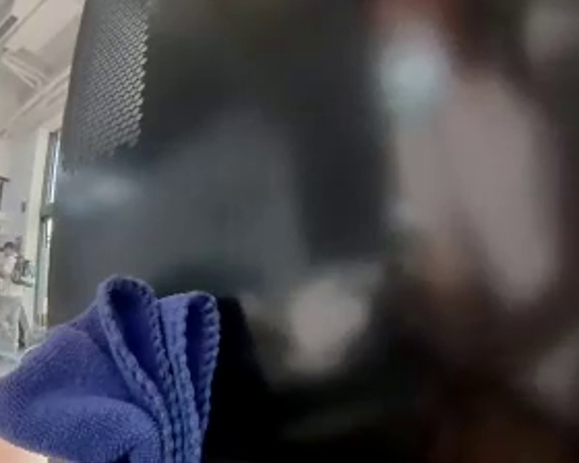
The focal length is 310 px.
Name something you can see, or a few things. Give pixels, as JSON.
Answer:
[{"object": "blue cloth", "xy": [141, 449]}]

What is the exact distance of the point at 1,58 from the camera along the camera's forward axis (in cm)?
393.2

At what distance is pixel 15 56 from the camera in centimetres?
412.3

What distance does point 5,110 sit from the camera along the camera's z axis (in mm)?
4917

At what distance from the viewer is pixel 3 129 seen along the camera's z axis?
4.898m

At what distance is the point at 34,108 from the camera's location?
4847 mm

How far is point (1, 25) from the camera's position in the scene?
10.057 feet

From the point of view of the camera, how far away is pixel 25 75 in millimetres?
4479

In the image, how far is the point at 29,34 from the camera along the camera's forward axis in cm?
368.1
